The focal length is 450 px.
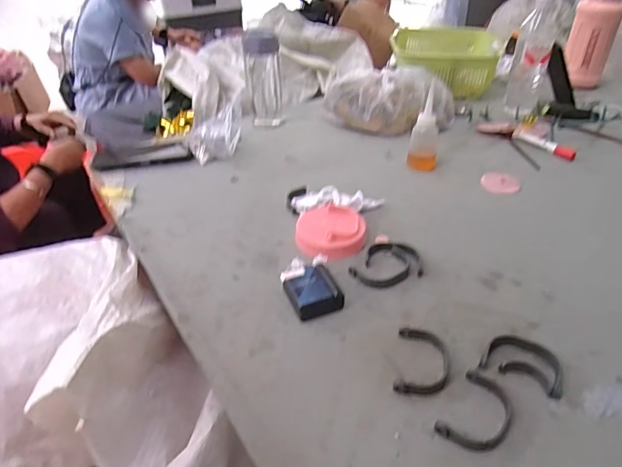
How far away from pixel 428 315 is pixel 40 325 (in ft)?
1.43

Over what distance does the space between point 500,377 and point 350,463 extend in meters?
0.17

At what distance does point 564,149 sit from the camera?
2.575ft

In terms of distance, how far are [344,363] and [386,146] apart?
490 millimetres

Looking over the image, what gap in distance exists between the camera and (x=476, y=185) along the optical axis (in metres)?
0.73

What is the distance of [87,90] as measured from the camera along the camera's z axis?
1.83m

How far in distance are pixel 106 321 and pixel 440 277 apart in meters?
0.38

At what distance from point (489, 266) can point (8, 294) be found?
58.1cm

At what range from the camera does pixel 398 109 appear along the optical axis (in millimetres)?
856

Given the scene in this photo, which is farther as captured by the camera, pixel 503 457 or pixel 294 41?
pixel 294 41

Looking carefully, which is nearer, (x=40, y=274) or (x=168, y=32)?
(x=40, y=274)

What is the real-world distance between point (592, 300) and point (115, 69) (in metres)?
1.78

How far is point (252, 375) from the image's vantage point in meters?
0.46

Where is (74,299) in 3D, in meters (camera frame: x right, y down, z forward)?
(-0.286, 0.080, 0.565)

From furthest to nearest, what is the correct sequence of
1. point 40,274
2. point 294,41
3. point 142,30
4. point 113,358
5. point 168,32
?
point 168,32 → point 142,30 → point 294,41 → point 40,274 → point 113,358

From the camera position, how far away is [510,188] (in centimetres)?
71.3

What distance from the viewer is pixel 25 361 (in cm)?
48.0

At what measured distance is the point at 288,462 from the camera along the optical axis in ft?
1.26

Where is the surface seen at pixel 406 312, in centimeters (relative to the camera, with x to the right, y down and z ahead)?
(11.0, 9.0, 51.5)

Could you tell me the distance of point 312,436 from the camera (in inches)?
15.71

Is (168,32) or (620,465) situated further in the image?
(168,32)

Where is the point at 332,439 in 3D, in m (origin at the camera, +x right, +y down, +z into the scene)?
(0.019, 0.179, 0.395)

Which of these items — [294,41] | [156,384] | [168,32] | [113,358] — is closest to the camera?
[113,358]
